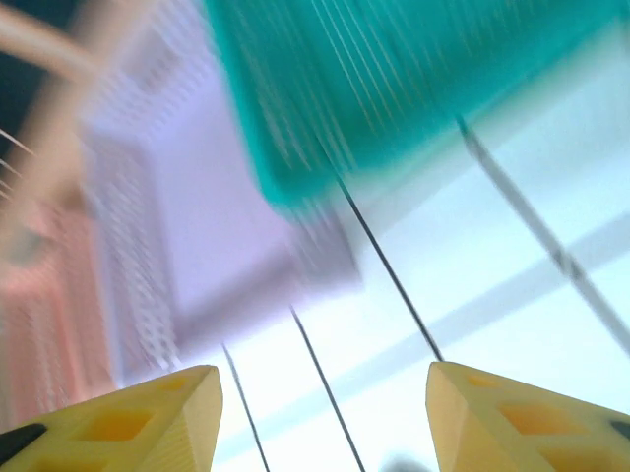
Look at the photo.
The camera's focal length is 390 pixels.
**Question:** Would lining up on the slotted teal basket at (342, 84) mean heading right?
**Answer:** yes

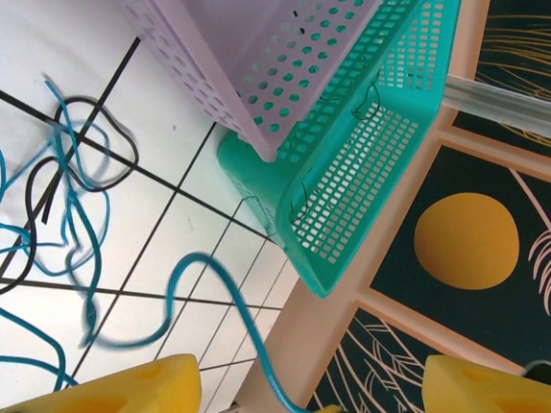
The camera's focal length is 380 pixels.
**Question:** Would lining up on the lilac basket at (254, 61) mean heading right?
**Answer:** no

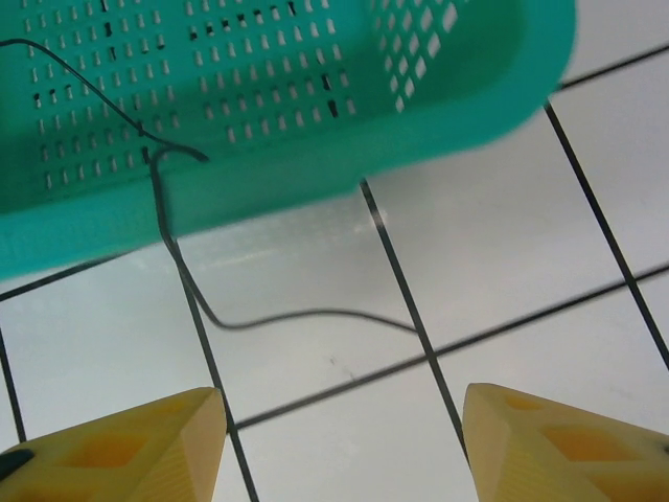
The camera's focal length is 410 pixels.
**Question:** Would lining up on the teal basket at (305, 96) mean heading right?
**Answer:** no

